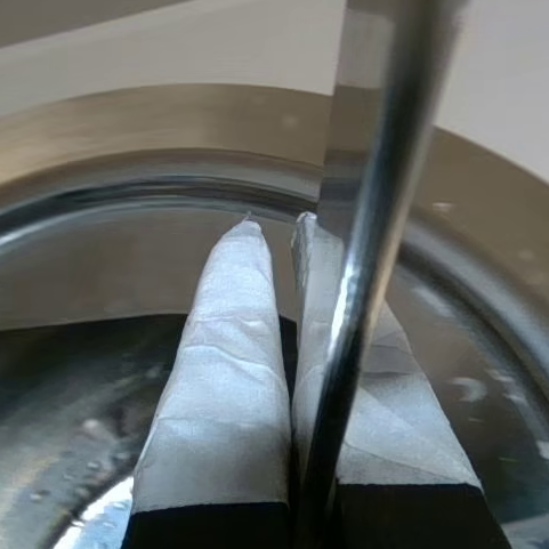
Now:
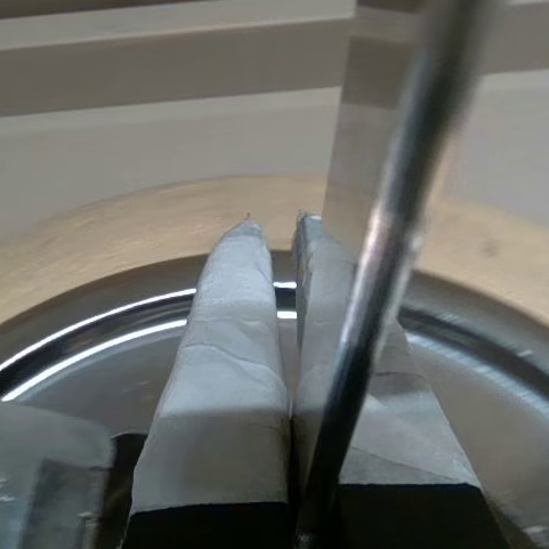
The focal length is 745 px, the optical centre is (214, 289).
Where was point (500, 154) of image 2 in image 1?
[305, 44]
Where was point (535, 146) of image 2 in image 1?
[335, 31]
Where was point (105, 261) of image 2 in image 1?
out of view
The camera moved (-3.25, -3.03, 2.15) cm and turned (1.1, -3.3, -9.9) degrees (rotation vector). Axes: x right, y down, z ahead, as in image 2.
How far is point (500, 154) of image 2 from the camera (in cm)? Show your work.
Same point in image 1: (305, 44)
Lens distortion: small
Without the rotation = (305, 44) rotated by (-1.1, 3.3, 9.9) degrees = (388, 80)
Disparity in x = 388 - 500 = -112 px
Pixels from centre = 388 - 214 = 174 px
Depth = (focal length * move right - pixels from centre * move ahead) / disparity = (745 * (-3.25) - 174 * 2.15) / (-112) = (-2421.25 - 374.1) / (-112) = -2795.35 / (-112) = 25.0 cm
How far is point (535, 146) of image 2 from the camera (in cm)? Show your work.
Same point in image 1: (335, 31)
Lens distortion: small
Without the rotation = (335, 31) rotated by (-1.1, 3.3, 9.9) degrees = (420, 72)
Disparity in x = 420 - 535 = -115 px
Pixels from centre = 420 - 214 = 206 px
Depth = (focal length * move right - pixels from centre * move ahead) / disparity = (745 * (-3.25) - 206 * 2.15) / (-115) = (-2421.25 - 442.9) / (-115) = -2864.15 / (-115) = 24.9 cm
